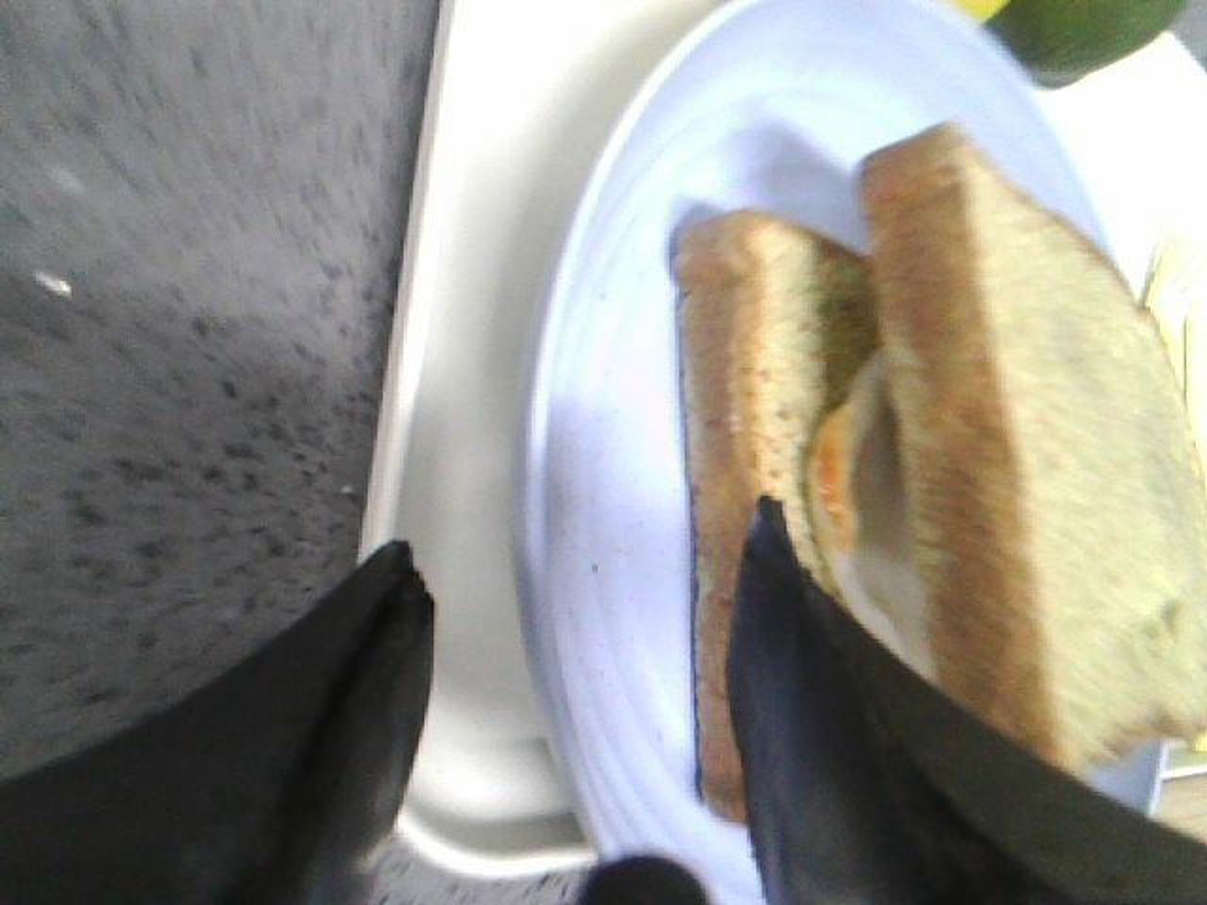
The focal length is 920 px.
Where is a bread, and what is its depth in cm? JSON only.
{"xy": [1058, 508], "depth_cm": 17.4}
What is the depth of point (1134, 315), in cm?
21.9
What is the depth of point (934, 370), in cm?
16.7
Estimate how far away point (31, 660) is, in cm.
13.4
